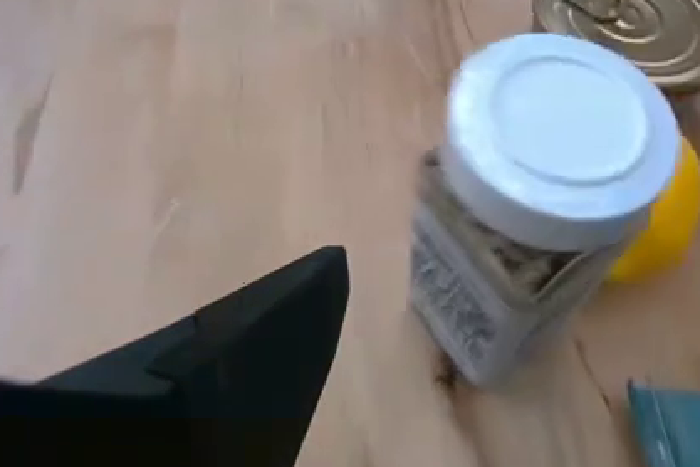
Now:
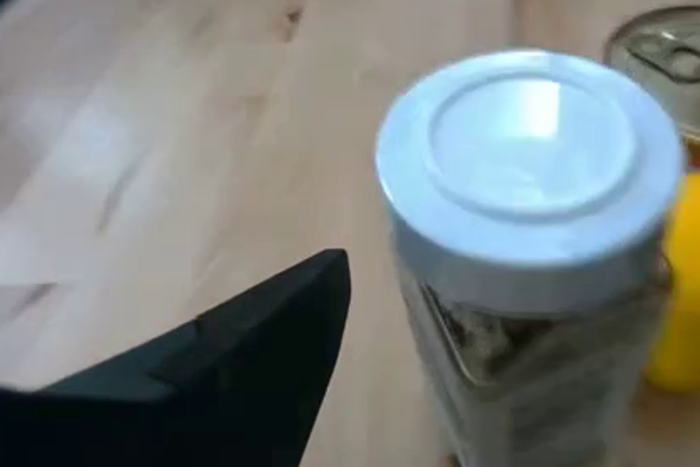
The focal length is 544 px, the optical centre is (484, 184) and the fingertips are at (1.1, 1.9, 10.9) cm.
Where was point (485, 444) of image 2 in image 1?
[505, 343]
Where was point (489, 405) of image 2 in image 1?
[524, 315]
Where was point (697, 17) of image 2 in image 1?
out of view
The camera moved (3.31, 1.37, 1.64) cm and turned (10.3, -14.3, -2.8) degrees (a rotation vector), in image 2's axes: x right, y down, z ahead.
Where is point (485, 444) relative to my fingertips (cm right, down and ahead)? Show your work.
Match in image 1: (505, 343)
Lens distortion: small
Without the rotation = (505, 343) rotated by (-10.3, 14.3, 2.8) degrees = (641, 471)
Shift in x = 641 - 485 = 156 px
Pixels from centre = 641 - 484 = 157 px
Depth = (focal length * move right - pixels from centre * move ahead) / shift = (544 * 3.31 - 157 * 1.64) / 156 = (1800.64 - 257.48) / 156 = 1543.16 / 156 = 9.9 cm
Right of the camera = (x - centre x) * depth / focal length = (485 - 484) * 9.9 / 544 = 0.0 cm
Down from the camera = (y - centre y) * depth / focal length = (444 - 184) * 9.9 / 544 = 4.7 cm
From the fingertips = (right, down, depth) - fingertips = (0.0, 4.7, 9.9) - (1.1, 1.9, 10.9) = (-1.1, 2.8, -1.0) cm
Between the fingers? no
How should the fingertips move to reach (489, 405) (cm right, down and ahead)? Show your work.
Match in image 1: (524, 315)
Lens distortion: small
Without the rotation = (524, 315) rotated by (-10.3, 14.3, 2.8) degrees = (664, 441)
Shift in x = 664 - 489 = 175 px
Pixels from centre = 664 - 484 = 180 px
Depth = (focal length * move right - pixels from centre * move ahead) / shift = (544 * 3.31 - 180 * 1.64) / 175 = (1800.64 - 295.2) / 175 = 1505.44 / 175 = 8.6 cm
Right of the camera = (x - centre x) * depth / focal length = (489 - 484) * 8.6 / 544 = 0.1 cm
Down from the camera = (y - centre y) * depth / focal length = (405 - 184) * 8.6 / 544 = 3.5 cm
From the fingertips = (right, down, depth) - fingertips = (0.1, 3.5, 8.6) - (1.1, 1.9, 10.9) = (-1.0, 1.6, -2.3) cm
Between the fingers? maybe
